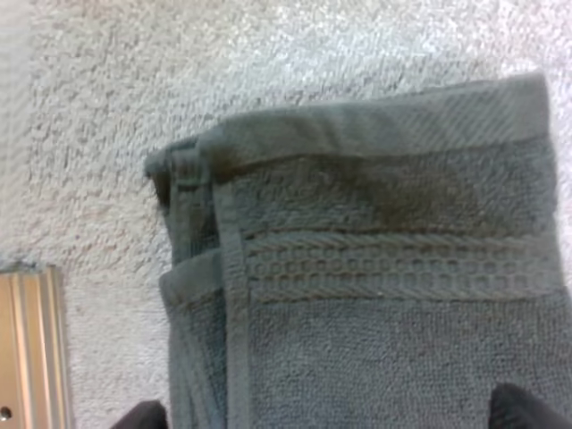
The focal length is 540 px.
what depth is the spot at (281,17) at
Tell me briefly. 0.172 metres, roughly.
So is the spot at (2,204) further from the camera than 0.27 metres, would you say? nope
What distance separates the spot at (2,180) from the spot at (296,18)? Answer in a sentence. My estimate is 0.113 metres.
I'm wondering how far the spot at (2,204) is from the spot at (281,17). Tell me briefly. 0.113 metres or so.
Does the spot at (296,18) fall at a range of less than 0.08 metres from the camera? nope
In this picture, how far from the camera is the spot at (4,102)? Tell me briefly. 0.182 metres from the camera.
